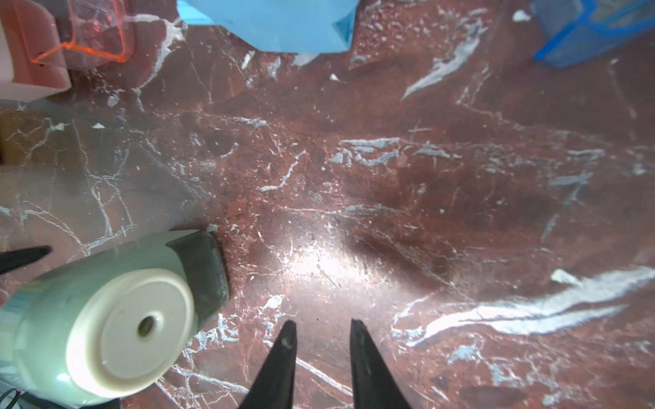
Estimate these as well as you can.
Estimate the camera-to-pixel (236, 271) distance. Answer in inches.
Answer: The depth of pixel (236, 271) is 6.3 inches.
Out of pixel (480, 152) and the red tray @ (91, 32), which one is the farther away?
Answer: Of the two, pixel (480, 152) and the red tray @ (91, 32), the farther is the red tray @ (91, 32).
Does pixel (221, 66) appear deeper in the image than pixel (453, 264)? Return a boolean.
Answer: true
